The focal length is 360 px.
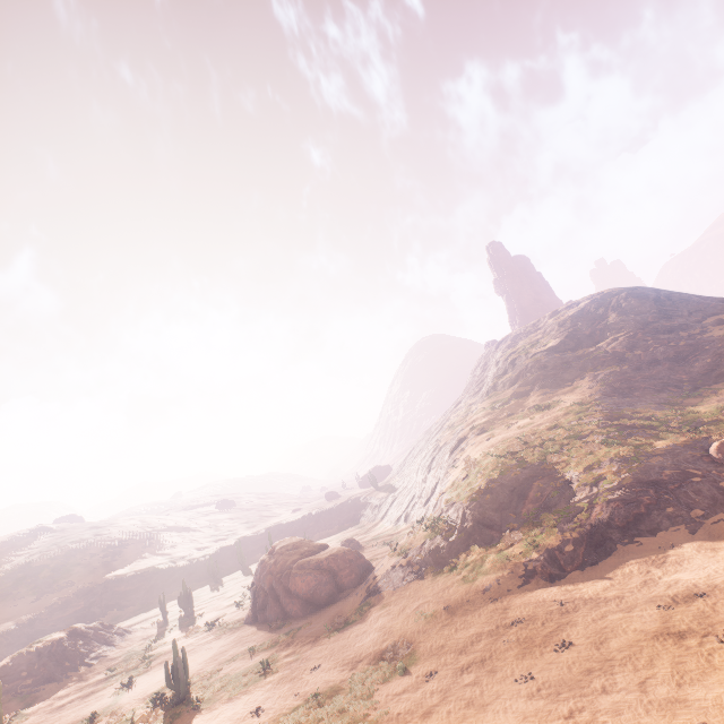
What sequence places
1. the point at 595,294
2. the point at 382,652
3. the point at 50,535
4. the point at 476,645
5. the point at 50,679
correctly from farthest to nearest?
the point at 50,535
the point at 595,294
the point at 50,679
the point at 382,652
the point at 476,645

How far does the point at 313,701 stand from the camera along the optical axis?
51.0 ft

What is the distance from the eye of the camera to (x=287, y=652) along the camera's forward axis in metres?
21.5

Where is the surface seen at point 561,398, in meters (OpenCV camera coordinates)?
(22.68, 4.18, 41.12)

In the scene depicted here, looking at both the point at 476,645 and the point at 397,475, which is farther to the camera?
the point at 397,475

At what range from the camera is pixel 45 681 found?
29.8 meters

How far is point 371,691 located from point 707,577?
579 inches

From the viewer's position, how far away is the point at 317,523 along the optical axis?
231 ft

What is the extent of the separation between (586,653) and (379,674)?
8.48m

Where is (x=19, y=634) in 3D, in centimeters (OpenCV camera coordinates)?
(-4535, 3605, 4797)

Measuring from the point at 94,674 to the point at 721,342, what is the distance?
67.3m

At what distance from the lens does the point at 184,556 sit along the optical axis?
65.8m

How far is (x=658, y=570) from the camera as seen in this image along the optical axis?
1666 cm

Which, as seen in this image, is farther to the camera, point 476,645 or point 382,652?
point 382,652

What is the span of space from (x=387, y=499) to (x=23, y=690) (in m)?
45.4

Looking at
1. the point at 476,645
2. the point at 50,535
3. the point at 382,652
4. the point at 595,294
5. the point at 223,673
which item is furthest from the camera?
the point at 50,535

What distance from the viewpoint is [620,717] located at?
9992 millimetres

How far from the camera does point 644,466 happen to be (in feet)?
75.8

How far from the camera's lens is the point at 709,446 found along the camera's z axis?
23672 mm

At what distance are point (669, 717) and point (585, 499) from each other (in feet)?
47.2

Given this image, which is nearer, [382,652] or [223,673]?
[382,652]

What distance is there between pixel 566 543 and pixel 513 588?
4.18 m

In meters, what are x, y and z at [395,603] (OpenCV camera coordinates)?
(2.02, 14.58, 21.86)
